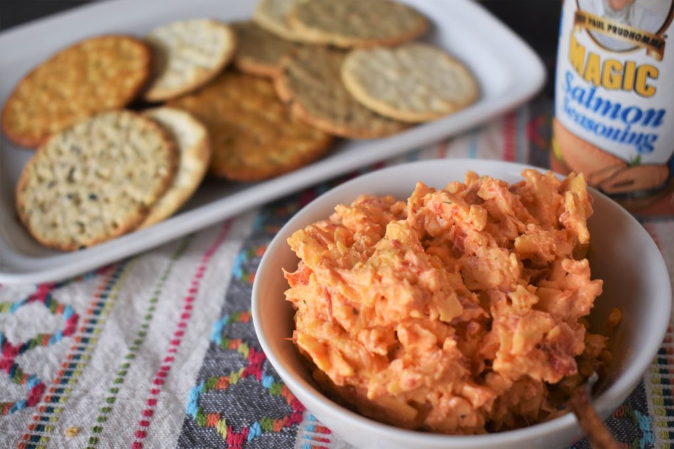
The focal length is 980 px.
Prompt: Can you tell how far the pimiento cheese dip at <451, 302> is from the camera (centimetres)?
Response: 27.7 centimetres

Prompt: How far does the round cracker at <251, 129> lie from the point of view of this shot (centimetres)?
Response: 43.7 centimetres

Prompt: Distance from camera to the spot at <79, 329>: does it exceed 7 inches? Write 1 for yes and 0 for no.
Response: 1

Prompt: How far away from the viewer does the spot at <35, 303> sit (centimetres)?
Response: 36.8 centimetres

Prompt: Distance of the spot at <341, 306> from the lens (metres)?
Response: 0.284 metres

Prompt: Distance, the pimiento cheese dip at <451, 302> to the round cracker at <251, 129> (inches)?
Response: 7.3 inches

